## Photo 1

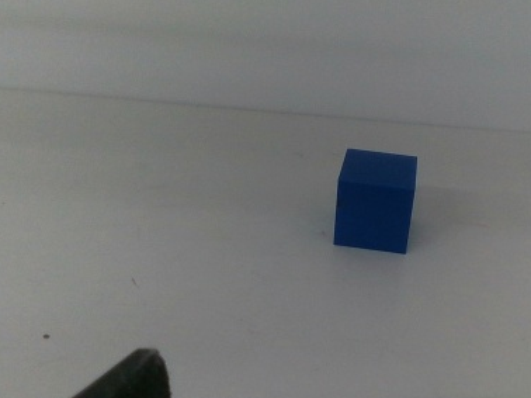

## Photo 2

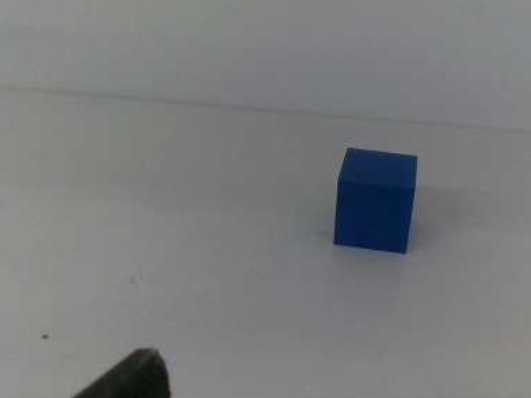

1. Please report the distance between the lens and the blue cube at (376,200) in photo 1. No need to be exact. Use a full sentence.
Looking through the camera, the blue cube at (376,200) in photo 1 is about 421mm away.
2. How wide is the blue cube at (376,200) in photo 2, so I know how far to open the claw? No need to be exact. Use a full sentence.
The blue cube at (376,200) in photo 2 has a width of 52mm.
